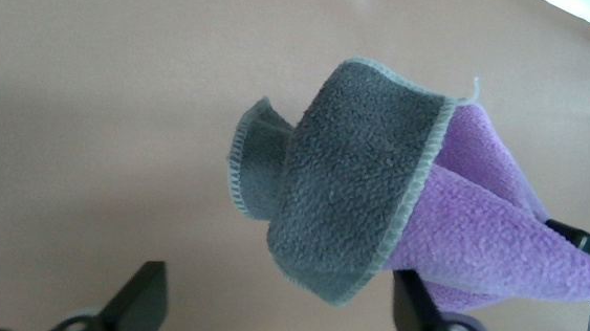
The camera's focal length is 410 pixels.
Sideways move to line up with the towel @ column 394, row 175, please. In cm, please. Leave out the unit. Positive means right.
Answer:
3.7
